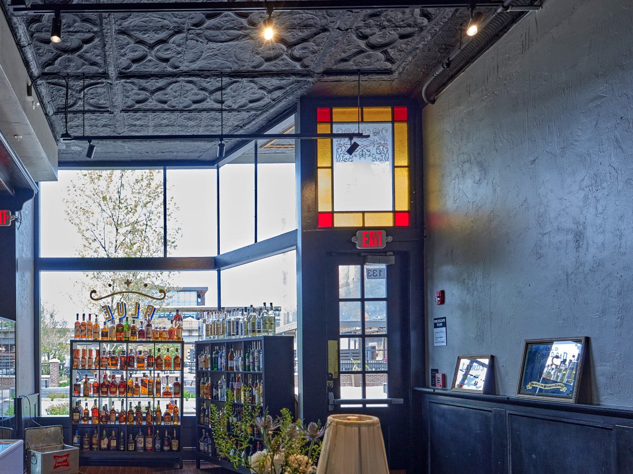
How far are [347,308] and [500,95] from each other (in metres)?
2.77

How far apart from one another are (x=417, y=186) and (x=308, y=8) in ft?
12.2

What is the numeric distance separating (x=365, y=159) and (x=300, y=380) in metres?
2.53

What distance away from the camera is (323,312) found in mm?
7670

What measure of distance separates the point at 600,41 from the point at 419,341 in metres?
3.75

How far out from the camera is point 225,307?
905 cm

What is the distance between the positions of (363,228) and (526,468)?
10.5ft

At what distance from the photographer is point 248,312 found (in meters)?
8.56

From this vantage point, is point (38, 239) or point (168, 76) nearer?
point (168, 76)

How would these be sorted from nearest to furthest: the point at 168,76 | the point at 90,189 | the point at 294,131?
the point at 168,76 < the point at 294,131 < the point at 90,189

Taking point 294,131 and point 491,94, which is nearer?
point 491,94

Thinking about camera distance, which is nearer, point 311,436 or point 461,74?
point 311,436

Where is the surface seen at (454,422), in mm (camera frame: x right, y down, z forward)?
(1294, 1755, 6666)

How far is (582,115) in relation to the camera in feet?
16.8

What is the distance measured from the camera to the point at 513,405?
18.5ft

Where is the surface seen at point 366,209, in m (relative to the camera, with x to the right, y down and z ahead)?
(0.54, -0.30, 7.82)

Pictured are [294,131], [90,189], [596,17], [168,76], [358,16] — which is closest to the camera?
[596,17]

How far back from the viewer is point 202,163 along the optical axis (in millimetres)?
10183

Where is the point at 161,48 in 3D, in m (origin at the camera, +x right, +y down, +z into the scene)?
(-1.41, -1.71, 6.41)

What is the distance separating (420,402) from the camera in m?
7.47

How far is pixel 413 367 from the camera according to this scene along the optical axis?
7.63 metres

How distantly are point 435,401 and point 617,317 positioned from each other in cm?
278

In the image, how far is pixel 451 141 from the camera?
286 inches
